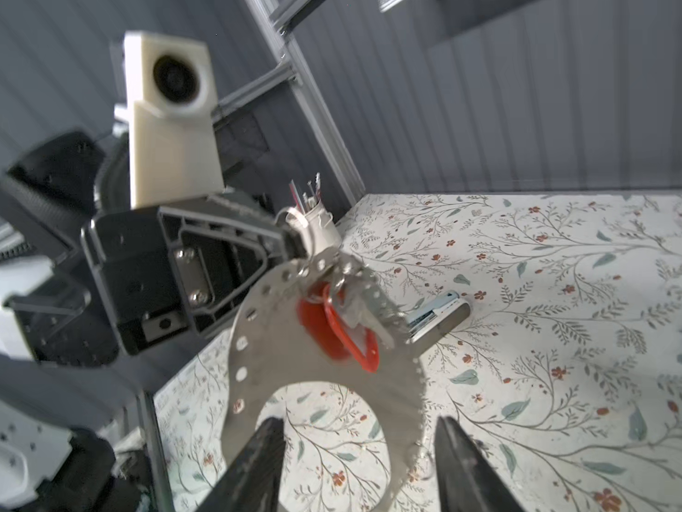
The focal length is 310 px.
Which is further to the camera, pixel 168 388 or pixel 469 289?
pixel 168 388

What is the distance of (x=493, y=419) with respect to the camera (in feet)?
1.028

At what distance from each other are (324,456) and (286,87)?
0.794 m

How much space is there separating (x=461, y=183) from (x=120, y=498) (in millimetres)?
776

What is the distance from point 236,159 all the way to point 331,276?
1.927ft

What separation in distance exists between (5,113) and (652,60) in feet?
3.176

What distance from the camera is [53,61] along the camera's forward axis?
581 mm

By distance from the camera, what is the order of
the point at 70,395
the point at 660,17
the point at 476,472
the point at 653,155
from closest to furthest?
1. the point at 476,472
2. the point at 660,17
3. the point at 653,155
4. the point at 70,395

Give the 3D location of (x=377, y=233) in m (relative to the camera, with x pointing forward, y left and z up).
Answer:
(0.725, -0.087, 0.049)

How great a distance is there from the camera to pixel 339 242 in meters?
0.772

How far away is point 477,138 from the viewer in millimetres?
597

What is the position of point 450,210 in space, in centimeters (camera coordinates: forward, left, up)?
(64.4, -23.3, 9.1)

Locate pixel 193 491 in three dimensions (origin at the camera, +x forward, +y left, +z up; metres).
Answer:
(0.447, 0.203, -0.308)

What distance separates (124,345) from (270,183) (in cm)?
71.5

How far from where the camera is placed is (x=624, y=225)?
1.306 ft

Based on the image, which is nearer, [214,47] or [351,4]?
[351,4]

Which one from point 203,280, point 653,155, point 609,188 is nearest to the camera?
point 203,280

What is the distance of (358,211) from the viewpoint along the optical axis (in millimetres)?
872

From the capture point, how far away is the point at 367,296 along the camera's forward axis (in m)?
0.134

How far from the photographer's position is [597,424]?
0.870ft

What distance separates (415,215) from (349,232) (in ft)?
0.594

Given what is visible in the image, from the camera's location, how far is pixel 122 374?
0.711 m

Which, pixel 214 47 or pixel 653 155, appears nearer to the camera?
pixel 653 155
